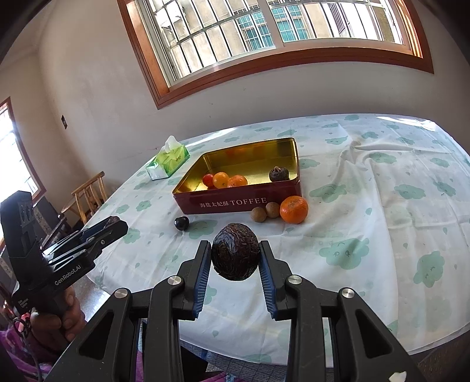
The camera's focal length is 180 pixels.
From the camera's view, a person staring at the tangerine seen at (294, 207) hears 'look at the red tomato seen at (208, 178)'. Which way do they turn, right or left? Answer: Left.
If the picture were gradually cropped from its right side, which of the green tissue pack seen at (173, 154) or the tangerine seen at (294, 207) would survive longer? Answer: The green tissue pack.
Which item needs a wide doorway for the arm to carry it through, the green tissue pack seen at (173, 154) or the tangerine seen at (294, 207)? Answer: The green tissue pack.
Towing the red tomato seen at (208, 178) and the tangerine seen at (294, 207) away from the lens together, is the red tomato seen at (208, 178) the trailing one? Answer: No.
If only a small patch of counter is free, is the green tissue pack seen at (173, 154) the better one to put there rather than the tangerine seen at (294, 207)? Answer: No.
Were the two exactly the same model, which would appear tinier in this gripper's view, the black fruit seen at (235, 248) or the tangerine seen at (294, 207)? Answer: The tangerine.
